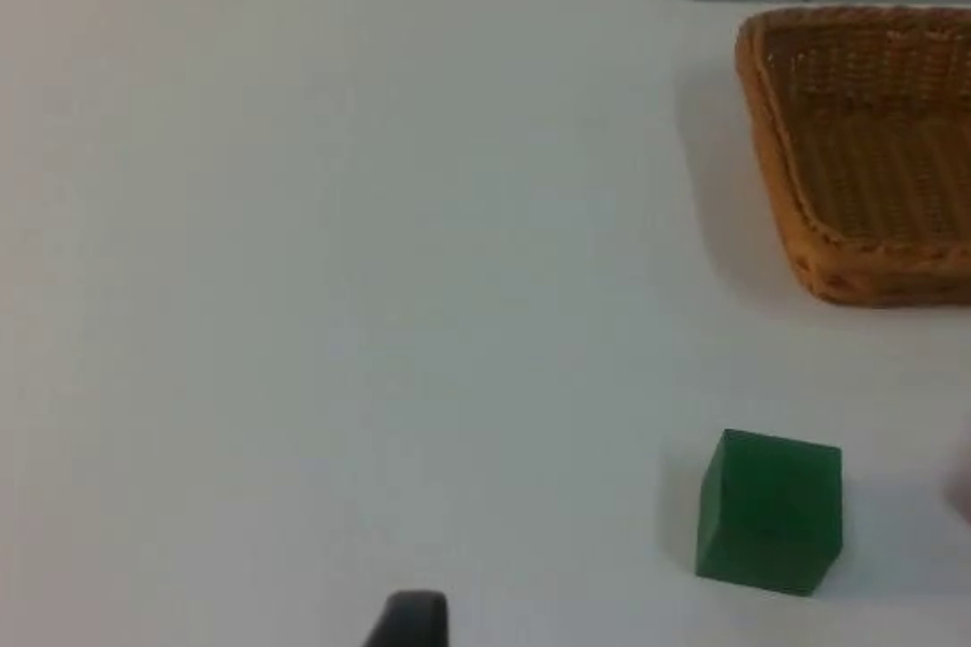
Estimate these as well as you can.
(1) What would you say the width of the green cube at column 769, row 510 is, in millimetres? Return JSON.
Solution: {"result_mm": 61}
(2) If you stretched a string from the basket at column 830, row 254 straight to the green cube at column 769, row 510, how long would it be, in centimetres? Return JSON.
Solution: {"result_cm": 13.7}
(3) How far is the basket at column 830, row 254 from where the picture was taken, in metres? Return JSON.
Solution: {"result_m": 0.515}
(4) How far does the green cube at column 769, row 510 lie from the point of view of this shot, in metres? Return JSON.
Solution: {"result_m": 0.448}
